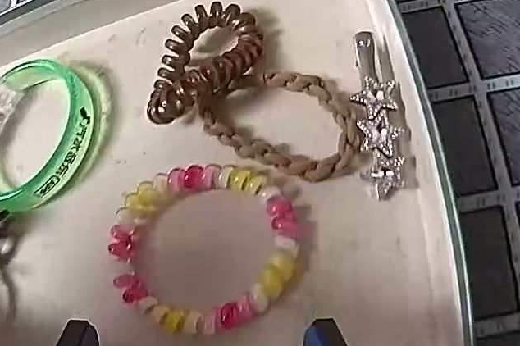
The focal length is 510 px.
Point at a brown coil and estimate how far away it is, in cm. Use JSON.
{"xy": [186, 81], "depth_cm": 20.0}
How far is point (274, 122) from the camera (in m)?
0.190
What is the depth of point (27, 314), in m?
0.209
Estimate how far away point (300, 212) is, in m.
0.176
